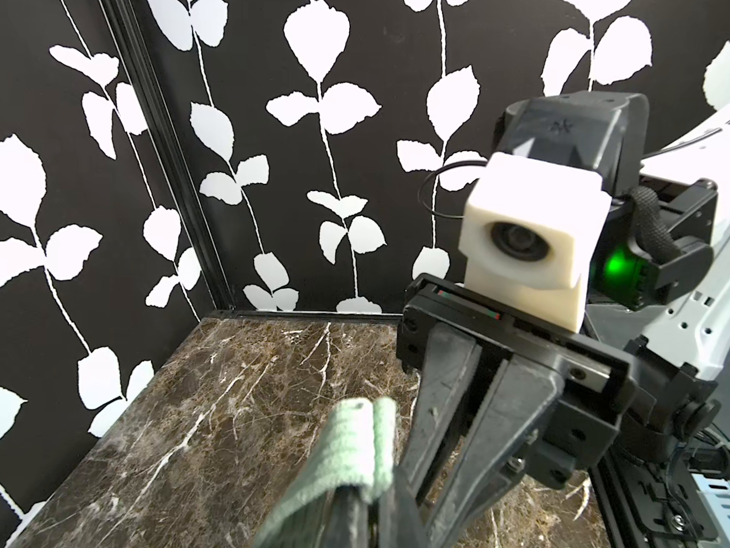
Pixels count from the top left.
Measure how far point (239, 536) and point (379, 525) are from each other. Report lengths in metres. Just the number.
0.462
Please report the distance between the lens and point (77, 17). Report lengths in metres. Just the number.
0.558
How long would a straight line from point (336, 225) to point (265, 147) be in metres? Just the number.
0.194
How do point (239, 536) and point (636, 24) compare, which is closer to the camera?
point (239, 536)
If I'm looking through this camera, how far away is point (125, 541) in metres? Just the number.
0.442
